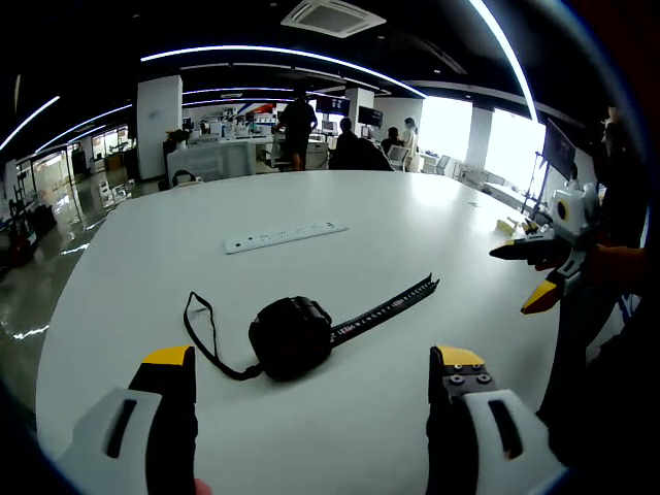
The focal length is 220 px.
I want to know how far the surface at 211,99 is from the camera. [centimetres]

I'd say 464.0 cm.

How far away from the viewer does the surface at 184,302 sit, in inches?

I'd say 11.2 in.

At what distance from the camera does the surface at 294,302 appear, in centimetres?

20.7 cm or so.

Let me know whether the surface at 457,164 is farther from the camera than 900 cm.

no

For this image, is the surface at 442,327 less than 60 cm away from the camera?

yes

